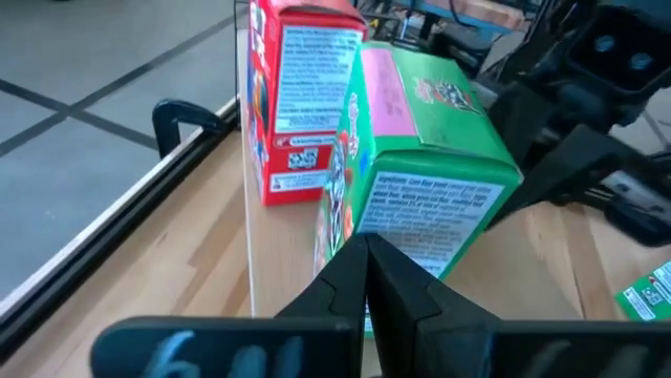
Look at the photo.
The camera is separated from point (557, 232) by 47.4 cm.
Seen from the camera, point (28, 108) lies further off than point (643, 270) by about 117.4 cm.
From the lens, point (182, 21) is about 255.4 cm away.
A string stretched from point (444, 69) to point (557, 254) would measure 42.4 cm.
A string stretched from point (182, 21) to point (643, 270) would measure 298.1 cm.
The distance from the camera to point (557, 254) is 44.5 cm.
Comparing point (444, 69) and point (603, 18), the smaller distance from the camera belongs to point (444, 69).
